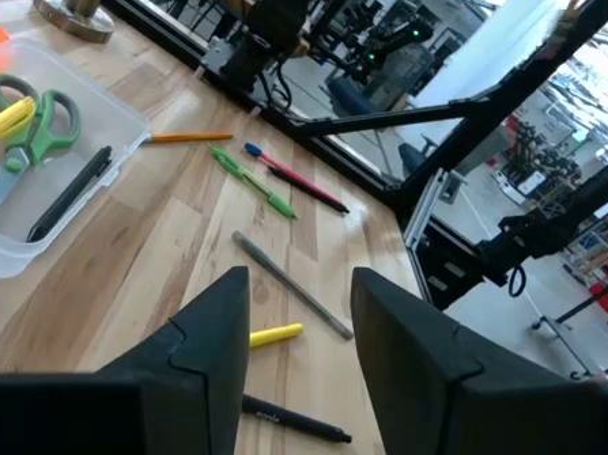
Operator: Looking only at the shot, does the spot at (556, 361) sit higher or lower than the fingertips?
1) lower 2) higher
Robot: 1
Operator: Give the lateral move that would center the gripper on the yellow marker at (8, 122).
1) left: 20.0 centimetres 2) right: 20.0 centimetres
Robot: 1
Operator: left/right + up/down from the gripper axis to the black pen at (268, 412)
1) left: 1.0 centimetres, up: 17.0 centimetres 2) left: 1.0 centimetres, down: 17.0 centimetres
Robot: 2
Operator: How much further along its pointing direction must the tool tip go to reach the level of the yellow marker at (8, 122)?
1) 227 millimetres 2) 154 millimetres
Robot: 1
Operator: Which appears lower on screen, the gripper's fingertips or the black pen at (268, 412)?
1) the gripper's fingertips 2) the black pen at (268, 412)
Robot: 2
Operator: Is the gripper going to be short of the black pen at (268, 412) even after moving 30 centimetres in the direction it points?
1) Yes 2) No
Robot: 2
